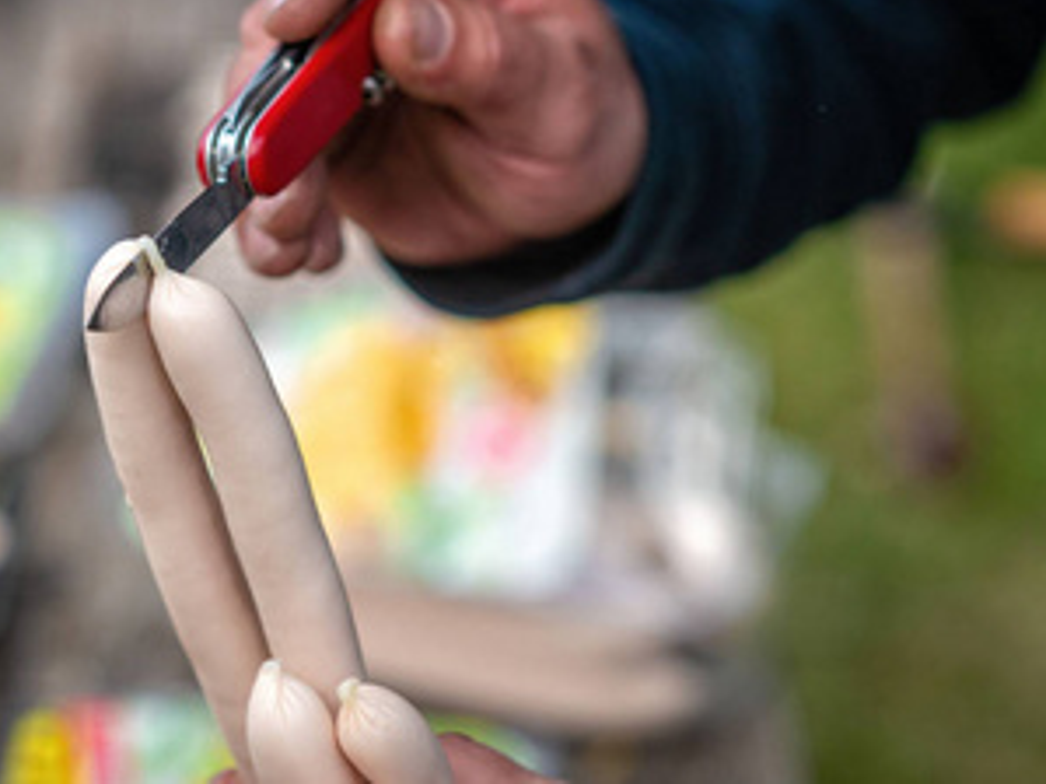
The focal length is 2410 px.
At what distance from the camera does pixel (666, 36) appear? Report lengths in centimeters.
about 87 cm
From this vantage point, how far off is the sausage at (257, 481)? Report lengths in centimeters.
about 70 cm
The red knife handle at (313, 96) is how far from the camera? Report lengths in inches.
about 30 in
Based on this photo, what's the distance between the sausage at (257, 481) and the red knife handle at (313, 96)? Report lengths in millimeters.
about 135 mm
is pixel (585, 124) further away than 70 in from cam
no
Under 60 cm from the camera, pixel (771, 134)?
no
